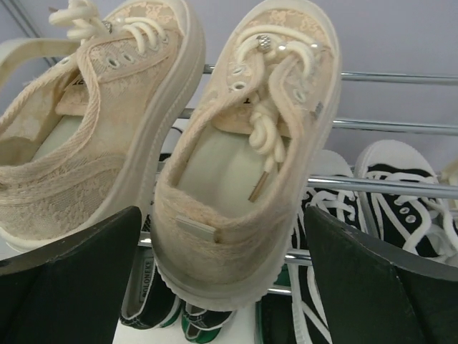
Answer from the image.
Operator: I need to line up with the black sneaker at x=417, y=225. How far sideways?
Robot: About 7.0 inches right, I think.
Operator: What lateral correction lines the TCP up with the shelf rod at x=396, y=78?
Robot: About 6.2 inches right.
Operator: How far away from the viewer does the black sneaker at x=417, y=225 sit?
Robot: Approximately 10.1 inches.
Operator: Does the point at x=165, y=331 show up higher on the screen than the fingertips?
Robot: No.
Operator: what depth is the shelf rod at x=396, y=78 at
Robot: The depth is 10.0 inches.
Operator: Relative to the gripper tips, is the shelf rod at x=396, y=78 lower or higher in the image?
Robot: The shelf rod at x=396, y=78 is higher in the image.
